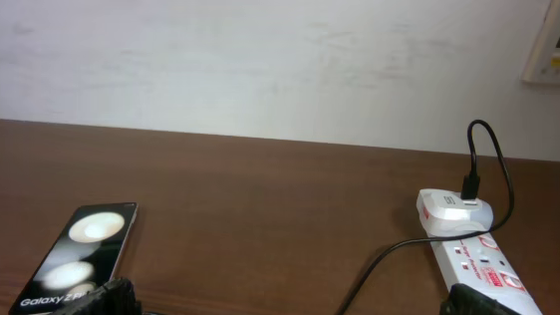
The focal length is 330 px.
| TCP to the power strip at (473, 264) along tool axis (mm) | 180 |
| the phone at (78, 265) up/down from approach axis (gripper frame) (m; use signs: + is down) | 0.136 |
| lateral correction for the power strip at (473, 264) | right |
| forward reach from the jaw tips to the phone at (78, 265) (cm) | 17.7 |
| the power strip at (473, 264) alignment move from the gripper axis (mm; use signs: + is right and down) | 175, 135 |
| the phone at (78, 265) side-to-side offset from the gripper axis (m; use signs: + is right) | -0.211 |
